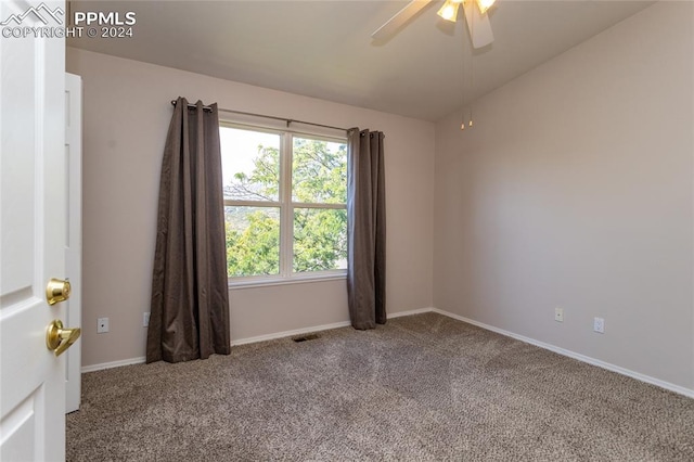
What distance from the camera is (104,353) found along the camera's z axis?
8.88 ft

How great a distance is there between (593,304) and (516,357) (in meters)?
0.78

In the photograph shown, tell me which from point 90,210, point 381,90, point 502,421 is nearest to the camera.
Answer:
point 502,421

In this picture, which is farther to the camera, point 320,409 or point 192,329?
point 192,329

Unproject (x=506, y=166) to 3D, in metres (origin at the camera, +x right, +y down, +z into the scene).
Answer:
(1.67, -0.67, 3.63)

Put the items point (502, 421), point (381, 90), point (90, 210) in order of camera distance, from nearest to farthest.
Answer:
point (502, 421) → point (90, 210) → point (381, 90)

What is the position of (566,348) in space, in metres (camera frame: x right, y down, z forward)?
(1.97, 1.06, 3.13)

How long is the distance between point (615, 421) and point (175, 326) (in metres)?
3.08

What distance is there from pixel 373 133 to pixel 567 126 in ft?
6.08

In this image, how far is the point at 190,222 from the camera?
283cm

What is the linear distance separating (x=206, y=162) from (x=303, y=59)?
121 cm

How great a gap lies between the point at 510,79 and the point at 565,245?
1755mm

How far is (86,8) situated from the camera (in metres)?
2.27

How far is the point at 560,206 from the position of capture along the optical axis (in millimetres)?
3178

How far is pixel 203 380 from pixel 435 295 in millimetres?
2988

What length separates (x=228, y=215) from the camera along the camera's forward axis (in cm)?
326

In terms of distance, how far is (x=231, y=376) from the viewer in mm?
2574

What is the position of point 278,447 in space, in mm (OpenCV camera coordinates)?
(-354, 1113, 1789)

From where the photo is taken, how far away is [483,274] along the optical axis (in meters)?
3.88

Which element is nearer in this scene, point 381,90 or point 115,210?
point 115,210

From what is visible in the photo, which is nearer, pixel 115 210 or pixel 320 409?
pixel 320 409

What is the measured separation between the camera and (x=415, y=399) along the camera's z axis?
2.28 m

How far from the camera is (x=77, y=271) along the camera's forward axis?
82.4 inches
